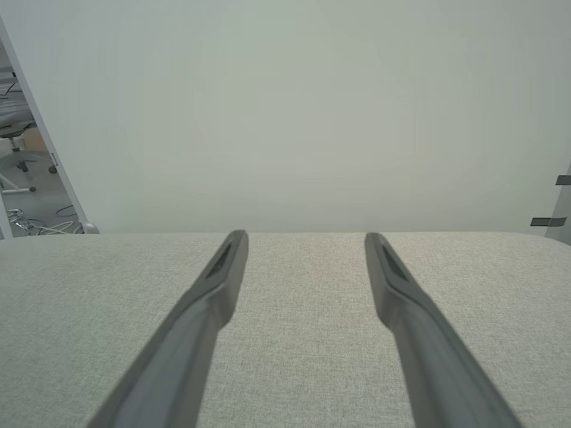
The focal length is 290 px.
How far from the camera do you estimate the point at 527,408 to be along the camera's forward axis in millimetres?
201

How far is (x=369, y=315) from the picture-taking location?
295mm

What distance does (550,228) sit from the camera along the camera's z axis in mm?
579

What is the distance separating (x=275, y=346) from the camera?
0.890 feet

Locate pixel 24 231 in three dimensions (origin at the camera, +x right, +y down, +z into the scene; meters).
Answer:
(-1.221, 0.082, 1.360)

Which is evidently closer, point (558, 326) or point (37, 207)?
point (558, 326)

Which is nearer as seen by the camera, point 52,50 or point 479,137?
point 479,137

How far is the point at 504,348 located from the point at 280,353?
20.0 cm

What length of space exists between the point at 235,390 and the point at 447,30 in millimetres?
590

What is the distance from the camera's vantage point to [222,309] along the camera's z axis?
83mm

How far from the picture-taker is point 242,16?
0.519 metres

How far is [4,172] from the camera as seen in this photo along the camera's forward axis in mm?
2175

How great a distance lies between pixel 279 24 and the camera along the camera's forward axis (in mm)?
513

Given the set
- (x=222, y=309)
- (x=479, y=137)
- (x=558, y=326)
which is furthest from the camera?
(x=479, y=137)

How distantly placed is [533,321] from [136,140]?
78.4 cm

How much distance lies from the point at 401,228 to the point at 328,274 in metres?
0.362

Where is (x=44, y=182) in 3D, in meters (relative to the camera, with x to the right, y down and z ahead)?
(-1.848, -0.244, 2.234)

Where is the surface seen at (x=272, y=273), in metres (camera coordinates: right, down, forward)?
(-0.016, 0.076, 0.370)

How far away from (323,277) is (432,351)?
0.299m

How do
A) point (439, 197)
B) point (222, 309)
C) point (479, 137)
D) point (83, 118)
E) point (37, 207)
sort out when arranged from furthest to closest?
1. point (37, 207)
2. point (83, 118)
3. point (439, 197)
4. point (479, 137)
5. point (222, 309)

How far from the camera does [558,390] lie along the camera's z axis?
210mm

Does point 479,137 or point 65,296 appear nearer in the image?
point 65,296

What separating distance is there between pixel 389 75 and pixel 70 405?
24.17 inches
